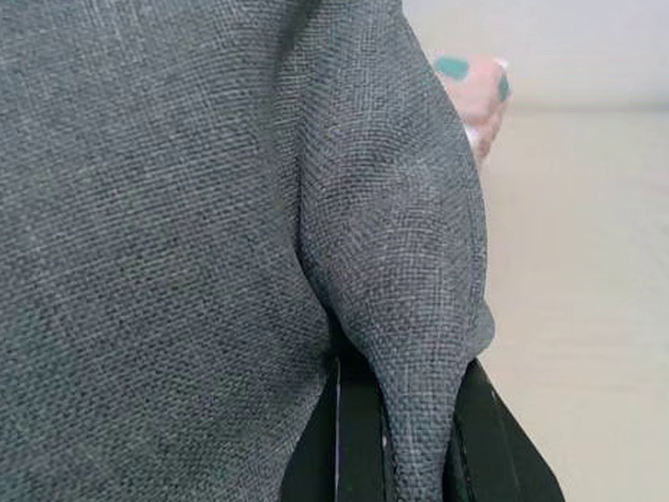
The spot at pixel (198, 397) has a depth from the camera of eight centimetres.
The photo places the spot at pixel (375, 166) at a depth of ten centimetres.
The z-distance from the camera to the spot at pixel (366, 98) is ten centimetres.
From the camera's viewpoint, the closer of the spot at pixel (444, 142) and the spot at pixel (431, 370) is the spot at pixel (431, 370).
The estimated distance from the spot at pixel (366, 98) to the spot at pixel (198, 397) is five centimetres.
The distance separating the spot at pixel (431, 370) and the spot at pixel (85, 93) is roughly six centimetres.
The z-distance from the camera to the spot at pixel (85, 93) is eight centimetres.
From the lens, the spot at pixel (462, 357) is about eight centimetres away.
